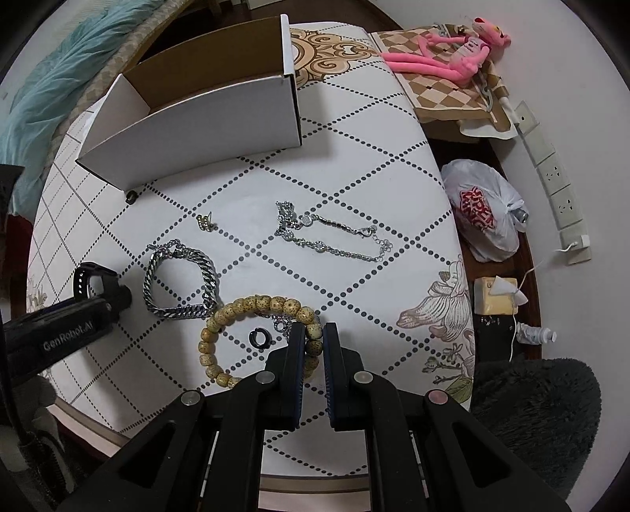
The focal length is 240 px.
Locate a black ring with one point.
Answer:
[259,337]

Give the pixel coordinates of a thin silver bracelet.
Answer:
(330, 236)

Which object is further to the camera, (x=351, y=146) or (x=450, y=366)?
(x=351, y=146)

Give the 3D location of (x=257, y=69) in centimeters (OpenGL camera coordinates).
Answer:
(-5.7, 20.3, -18.3)

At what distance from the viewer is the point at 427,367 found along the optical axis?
13.9 cm

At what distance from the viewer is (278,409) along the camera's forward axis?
64 mm

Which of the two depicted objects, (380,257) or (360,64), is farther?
(360,64)

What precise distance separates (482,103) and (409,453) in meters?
0.79

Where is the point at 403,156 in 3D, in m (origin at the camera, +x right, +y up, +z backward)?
(0.070, 0.087, -0.166)

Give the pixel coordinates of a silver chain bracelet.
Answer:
(179, 275)

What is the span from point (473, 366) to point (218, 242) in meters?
0.21

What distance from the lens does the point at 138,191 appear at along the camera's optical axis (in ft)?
0.57

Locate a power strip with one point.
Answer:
(551, 173)

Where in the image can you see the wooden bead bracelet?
(244, 310)

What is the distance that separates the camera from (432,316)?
14.5 cm

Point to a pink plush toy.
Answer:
[467,66]

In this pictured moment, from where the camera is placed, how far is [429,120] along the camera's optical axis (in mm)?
457

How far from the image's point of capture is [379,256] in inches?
6.05

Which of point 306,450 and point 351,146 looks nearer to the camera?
point 306,450

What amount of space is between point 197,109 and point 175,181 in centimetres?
8.0

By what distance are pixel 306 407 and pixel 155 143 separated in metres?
0.21

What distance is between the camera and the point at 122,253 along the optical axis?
6.51 inches

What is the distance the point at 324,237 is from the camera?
6.22 inches
